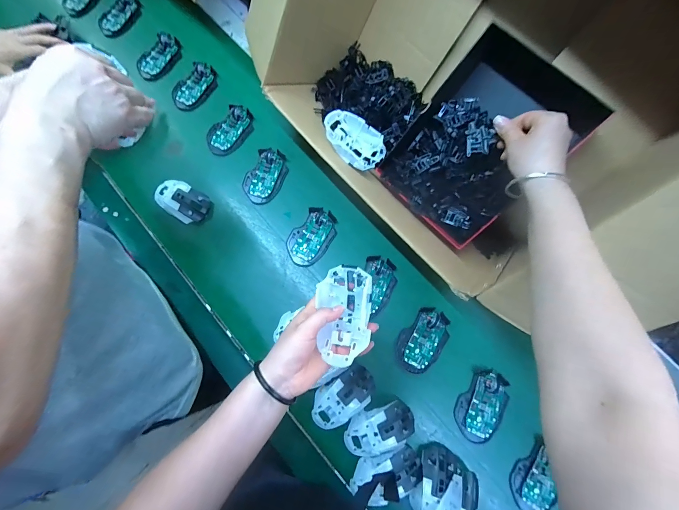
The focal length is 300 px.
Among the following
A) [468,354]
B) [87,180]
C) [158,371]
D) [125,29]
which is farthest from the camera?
[125,29]

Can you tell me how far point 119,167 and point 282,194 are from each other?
0.345 meters

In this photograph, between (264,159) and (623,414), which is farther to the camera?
(264,159)

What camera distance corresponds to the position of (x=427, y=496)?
450 millimetres

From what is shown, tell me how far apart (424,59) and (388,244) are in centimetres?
33.8

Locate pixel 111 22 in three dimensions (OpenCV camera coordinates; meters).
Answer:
(-0.528, -0.538, 0.695)

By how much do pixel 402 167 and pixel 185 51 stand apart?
0.601m

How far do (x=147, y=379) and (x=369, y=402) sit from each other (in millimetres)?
330

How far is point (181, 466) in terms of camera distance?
0.295m

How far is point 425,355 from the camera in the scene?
20.57 inches

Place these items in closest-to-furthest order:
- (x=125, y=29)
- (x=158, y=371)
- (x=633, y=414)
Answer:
(x=633, y=414) → (x=158, y=371) → (x=125, y=29)

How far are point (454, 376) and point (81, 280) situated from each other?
1.806 feet

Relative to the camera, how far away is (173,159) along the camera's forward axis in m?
0.636

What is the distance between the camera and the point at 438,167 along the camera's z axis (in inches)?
18.50

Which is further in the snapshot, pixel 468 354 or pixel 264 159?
pixel 264 159

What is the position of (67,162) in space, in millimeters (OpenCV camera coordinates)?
(-244, -83, 270)

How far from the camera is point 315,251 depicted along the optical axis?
1.872 ft

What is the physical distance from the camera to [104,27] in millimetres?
688

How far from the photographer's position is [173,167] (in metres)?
0.631

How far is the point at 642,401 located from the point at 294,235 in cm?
49.6

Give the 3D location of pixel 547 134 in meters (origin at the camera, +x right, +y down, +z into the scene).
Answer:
(0.230, -0.134, 0.334)

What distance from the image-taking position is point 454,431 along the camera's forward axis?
1.639 feet

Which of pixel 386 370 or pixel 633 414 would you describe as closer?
pixel 633 414
